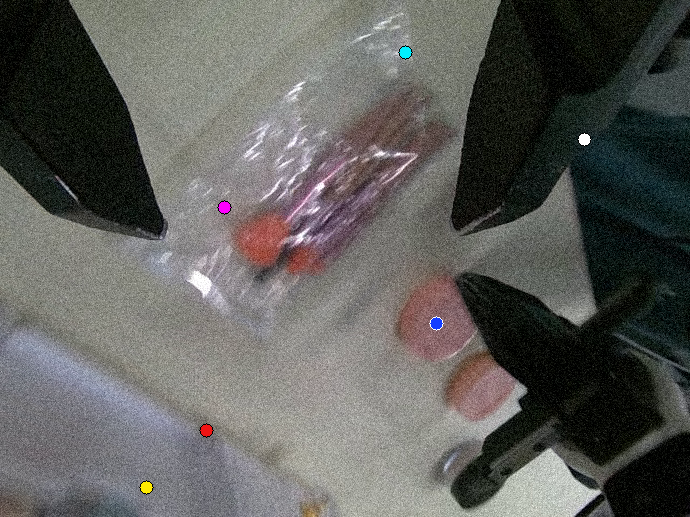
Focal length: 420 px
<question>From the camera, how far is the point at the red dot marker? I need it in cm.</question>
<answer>23.5</answer>
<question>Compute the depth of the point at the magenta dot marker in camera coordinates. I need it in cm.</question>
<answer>18.7</answer>
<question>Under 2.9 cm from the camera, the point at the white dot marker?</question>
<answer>Nope</answer>
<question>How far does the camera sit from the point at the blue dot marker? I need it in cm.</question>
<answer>26.7</answer>
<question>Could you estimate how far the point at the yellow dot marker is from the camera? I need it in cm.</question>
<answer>16.8</answer>
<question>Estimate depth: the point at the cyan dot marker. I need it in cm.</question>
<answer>19.1</answer>
